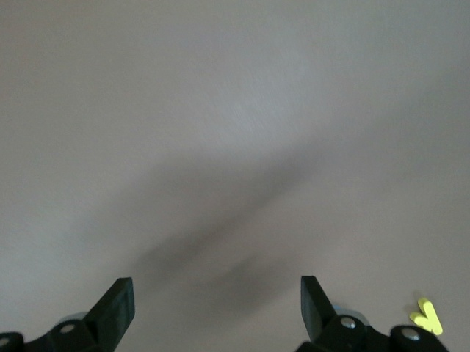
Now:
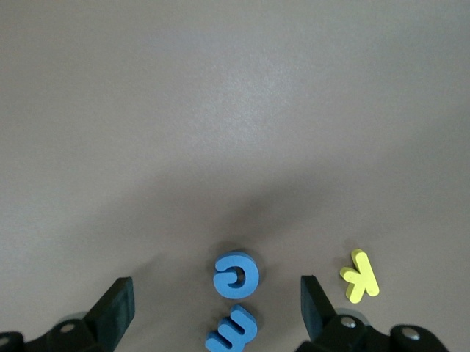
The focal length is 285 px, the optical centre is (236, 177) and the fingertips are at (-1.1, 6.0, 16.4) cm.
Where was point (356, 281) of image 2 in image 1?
[424, 324]
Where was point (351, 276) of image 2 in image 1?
[420, 320]
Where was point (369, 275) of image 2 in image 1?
[434, 319]
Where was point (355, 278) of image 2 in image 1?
[423, 321]
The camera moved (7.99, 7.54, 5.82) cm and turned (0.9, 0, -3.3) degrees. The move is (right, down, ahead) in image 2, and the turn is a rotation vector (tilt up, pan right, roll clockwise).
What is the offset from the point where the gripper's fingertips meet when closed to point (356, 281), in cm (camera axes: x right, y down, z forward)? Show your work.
In image 1: (424, 324)
Lens distortion: small
Corrected for the turn = (424, 324) rotated by (-0.9, 0, 3.3) degrees = (417, 340)
Parallax in x = 417 - 356 = 61 px
Pixels from centre = 417 - 236 = 181 px
Depth = (focal length * move right - pixels from centre * move ahead) / parallax = (285 * 7.99 - 181 * 5.82) / 61 = (2277.15 - 1053.42) / 61 = 1223.73 / 61 = 20.1 cm
Right of the camera: about 8.6 cm
Down from the camera: about 7.5 cm
From the fingertips = (right, down, depth) - fingertips = (8.6, 7.5, 20.1) - (-1.1, 6.0, 16.4) = (9.7, 1.5, 3.7) cm
Between the fingers? no
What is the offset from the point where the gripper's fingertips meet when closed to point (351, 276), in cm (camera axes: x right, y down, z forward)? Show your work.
In image 1: (420, 320)
Lens distortion: small
Corrected for the turn = (420, 320) rotated by (-0.9, 0, 3.3) degrees = (413, 336)
Parallax in x = 413 - 351 = 62 px
Pixels from centre = 413 - 236 = 177 px
Depth = (focal length * move right - pixels from centre * move ahead) / parallax = (285 * 7.99 - 177 * 5.82) / 62 = (2277.15 - 1030.14) / 62 = 1247.01 / 62 = 20.1 cm
Right of the camera = (x - centre x) * depth / focal length = (351 - 236) * 20.1 / 285 = 8.1 cm
Down from the camera = (y - centre y) * depth / focal length = (276 - 177) * 20.1 / 285 = 7.0 cm
From the fingertips = (right, down, depth) - fingertips = (8.1, 7.0, 20.1) - (-1.1, 6.0, 16.4) = (9.2, 1.0, 3.7) cm
Between the fingers? no
